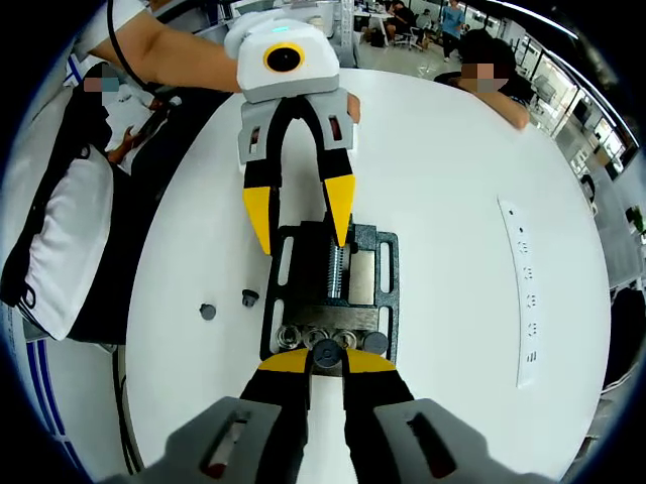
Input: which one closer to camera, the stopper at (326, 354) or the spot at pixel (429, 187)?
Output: stopper at (326, 354)
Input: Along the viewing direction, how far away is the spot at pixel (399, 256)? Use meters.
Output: 0.230
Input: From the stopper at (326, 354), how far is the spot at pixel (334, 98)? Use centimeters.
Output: 18.9
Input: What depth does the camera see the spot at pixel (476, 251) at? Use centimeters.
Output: 22.8
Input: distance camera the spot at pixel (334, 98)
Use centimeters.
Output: 14.3
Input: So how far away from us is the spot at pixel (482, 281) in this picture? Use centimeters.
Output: 21.2
